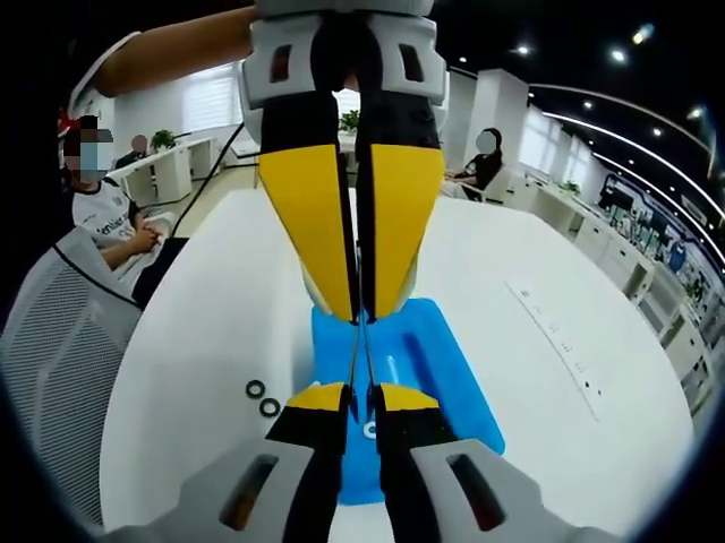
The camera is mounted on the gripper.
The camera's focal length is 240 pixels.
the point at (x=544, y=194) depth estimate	7.0 ft
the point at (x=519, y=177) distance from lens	8.4 ft
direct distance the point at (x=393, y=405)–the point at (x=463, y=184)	7.3 ft
